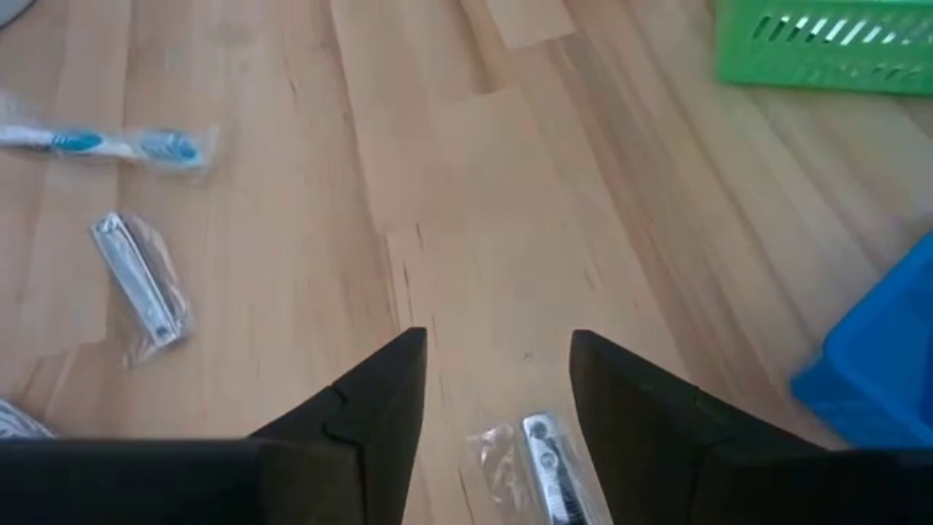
Q1. What's the camera depth reading for the blue basket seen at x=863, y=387? Use a full sentence.
A1. Judging by eye, the blue basket is 12.5 cm from the camera.

Q2. Determine the vertical component, in the gripper camera image, of the blue basket's offset from the gripper's pointing line. Use a full sentence.
A2. Viewed through the wrist-mounted camera, the blue basket is displaced vertically from the gripper's boresight by 1.9 cm down.

Q3. quick check: the blue basket left or right of the tool tip
Use a full sentence.
A3. With respect to the fingers, the blue basket is located on the right.

